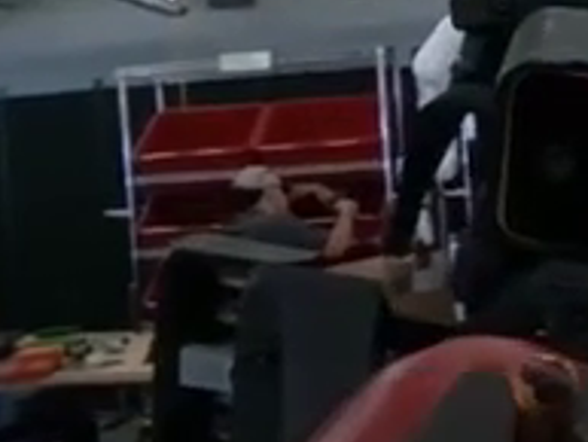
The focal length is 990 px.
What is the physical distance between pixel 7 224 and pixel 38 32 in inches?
50.93

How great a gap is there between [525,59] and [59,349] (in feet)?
10.796

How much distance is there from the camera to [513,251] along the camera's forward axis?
0.224 metres

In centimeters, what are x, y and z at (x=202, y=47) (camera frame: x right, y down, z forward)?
(-48.2, -95.9, 564.9)

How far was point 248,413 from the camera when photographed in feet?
0.645

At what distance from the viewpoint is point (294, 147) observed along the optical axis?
4.827 metres

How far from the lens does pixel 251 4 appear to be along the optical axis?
563.2cm

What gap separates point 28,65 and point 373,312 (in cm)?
579.1

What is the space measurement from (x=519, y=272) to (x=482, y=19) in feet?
0.265

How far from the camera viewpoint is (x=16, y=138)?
5.119 meters

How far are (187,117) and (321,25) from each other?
3.226 ft

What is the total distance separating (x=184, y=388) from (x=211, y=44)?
552.0 cm

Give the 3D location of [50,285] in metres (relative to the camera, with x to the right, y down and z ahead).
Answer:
(-1.097, 0.299, 4.770)

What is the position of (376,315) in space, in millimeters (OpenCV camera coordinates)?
(17, 20, 203)

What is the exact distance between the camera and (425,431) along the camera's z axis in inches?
3.37

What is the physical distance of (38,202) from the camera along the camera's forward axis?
5.029 metres

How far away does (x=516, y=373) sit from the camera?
4.14 inches

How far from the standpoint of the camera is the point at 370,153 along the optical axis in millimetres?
4691
